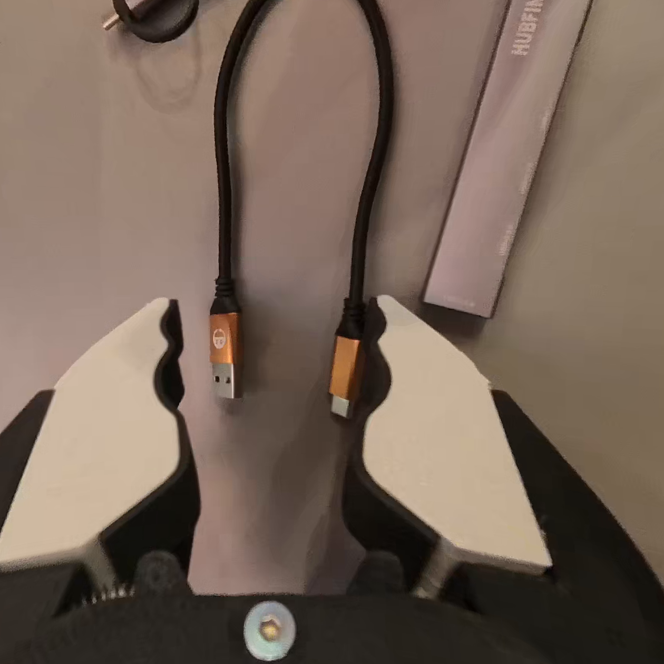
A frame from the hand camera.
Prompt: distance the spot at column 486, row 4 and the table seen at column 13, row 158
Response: 17.9 centimeters

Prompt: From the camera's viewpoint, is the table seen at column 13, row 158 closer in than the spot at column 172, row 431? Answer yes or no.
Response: no

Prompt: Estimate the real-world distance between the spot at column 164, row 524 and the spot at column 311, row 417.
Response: 8.7 centimeters

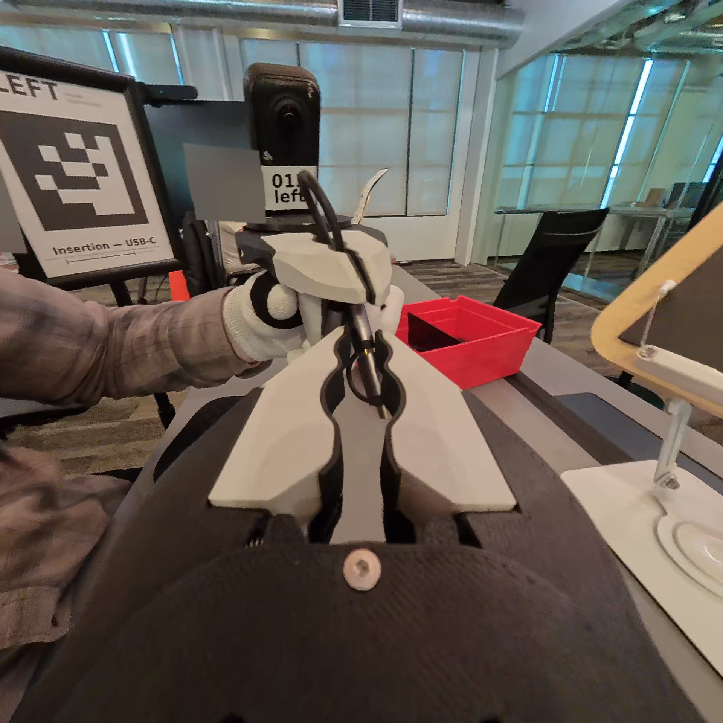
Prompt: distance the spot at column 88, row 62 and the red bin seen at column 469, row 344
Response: 577.0 centimeters

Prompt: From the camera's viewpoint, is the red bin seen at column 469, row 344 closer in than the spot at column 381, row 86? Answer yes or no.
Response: yes

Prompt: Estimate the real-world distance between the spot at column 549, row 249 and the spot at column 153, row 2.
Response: 456.1 centimeters

